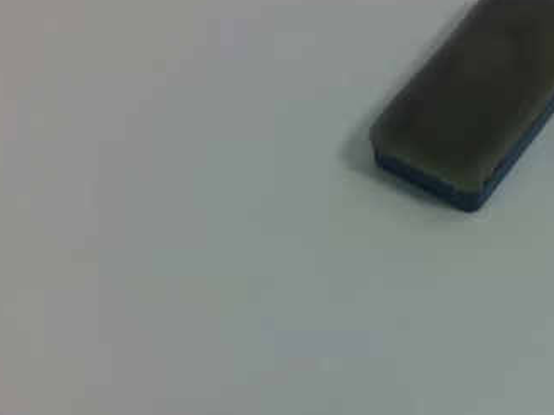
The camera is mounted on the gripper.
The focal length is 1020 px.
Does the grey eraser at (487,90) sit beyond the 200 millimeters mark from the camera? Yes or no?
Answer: Yes.
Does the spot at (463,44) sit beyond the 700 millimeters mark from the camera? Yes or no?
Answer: No.
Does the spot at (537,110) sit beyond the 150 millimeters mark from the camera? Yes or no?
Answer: Yes.
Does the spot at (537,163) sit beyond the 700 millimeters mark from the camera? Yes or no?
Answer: No.
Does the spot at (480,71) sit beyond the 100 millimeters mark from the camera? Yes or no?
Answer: Yes.
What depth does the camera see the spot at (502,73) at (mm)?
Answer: Roughly 349 millimeters.
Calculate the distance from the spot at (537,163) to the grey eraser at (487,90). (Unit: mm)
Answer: Roughly 31 millimeters.
